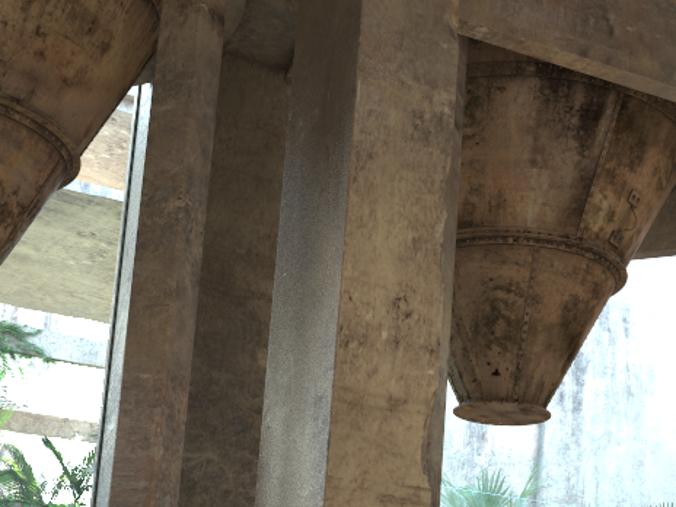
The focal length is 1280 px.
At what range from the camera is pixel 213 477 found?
10.1 m

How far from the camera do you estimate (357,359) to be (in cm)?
689

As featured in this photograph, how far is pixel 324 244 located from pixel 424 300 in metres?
0.66

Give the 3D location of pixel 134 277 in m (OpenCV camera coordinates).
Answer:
(-1.29, 0.16, 8.24)

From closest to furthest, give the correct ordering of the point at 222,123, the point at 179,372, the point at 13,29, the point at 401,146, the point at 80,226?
the point at 401,146, the point at 179,372, the point at 13,29, the point at 222,123, the point at 80,226

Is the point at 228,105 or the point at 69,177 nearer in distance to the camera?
the point at 69,177

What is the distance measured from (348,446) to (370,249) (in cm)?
111

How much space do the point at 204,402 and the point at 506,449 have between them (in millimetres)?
46539

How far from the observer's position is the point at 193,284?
8337mm

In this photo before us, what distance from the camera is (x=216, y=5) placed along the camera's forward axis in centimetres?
895

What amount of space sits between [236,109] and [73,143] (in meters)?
2.01

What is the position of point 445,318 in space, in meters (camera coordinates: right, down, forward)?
(0.75, 0.45, 8.97)

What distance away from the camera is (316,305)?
7.26m

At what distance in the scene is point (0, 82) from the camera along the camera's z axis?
28.7 feet

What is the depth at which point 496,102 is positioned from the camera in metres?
10.2

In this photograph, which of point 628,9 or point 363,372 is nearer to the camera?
point 363,372

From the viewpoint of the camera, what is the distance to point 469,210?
33.9 ft

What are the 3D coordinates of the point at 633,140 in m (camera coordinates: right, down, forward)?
(2.33, -0.87, 10.38)

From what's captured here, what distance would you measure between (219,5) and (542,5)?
2.22 metres

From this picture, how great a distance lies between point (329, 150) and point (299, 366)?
1252 millimetres

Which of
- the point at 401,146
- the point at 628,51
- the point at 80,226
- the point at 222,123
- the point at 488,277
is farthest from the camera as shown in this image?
the point at 80,226

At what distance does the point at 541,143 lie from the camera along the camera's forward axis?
10.2 metres

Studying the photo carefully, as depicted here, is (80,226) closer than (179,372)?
No
